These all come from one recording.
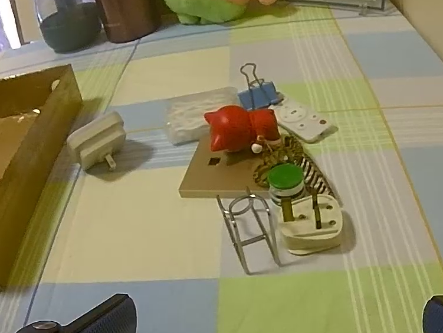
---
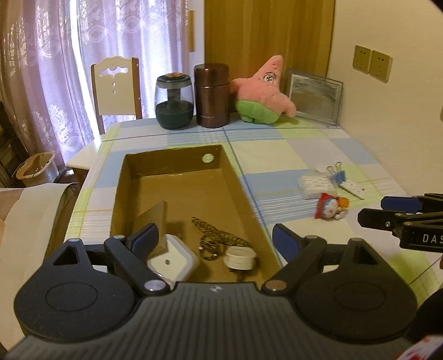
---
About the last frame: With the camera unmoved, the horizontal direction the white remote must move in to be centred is left.
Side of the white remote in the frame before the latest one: right.
